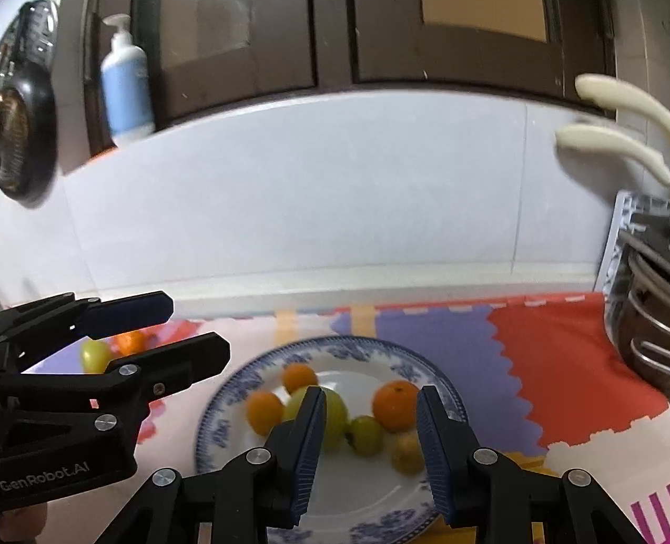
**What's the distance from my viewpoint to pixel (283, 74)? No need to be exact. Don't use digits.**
Thirty-three centimetres

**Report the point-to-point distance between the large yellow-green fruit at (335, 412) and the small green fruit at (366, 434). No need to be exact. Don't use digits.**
Three centimetres

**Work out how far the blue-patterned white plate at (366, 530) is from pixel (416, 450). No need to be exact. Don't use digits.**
Seven centimetres

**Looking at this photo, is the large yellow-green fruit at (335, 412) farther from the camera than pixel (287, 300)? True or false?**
False

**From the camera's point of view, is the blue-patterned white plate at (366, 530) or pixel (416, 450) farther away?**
Pixel (416, 450)

